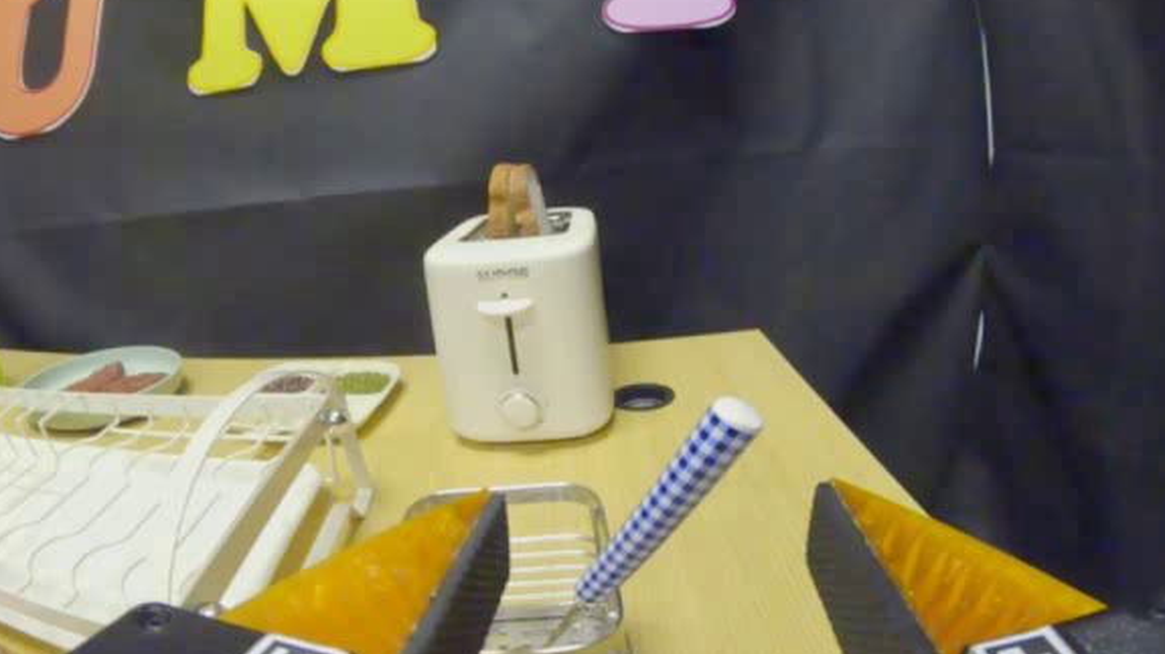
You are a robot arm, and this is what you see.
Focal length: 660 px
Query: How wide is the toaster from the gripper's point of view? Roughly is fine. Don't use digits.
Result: twelve centimetres
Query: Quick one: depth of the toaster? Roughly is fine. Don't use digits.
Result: forty-three centimetres
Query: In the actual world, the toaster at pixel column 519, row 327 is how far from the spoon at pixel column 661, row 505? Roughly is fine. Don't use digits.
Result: twenty-nine centimetres
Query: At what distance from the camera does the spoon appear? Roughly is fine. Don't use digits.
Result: fifteen centimetres
